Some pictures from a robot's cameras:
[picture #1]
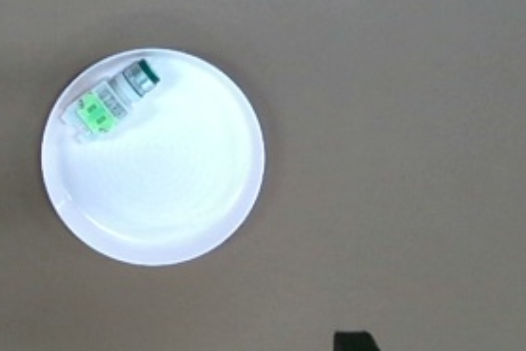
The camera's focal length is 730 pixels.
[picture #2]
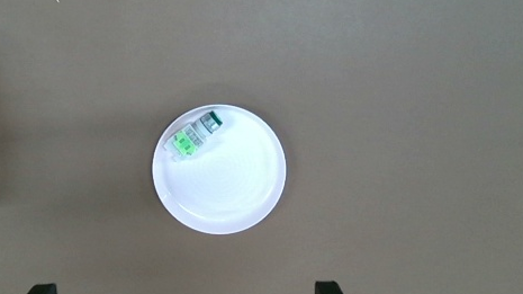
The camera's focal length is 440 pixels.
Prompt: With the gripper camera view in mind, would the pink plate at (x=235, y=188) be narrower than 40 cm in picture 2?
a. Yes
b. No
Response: a. Yes

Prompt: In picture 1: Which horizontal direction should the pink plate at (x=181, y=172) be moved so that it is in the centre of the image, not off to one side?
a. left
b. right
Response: b. right

